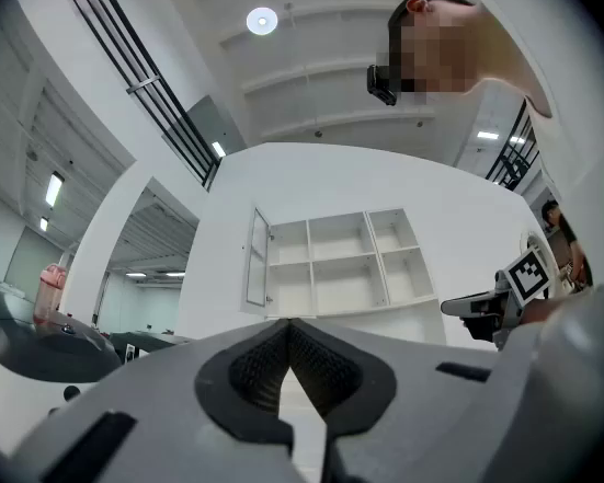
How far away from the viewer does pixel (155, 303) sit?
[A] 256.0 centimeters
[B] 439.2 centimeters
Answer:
B
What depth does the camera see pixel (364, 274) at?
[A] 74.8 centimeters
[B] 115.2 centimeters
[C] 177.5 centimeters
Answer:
B
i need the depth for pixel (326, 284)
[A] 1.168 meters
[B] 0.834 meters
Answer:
A
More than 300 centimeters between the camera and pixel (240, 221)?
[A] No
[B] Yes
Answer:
A
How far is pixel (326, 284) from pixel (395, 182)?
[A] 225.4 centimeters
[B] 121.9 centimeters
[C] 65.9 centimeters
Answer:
B
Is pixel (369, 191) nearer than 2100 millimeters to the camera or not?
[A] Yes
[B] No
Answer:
A
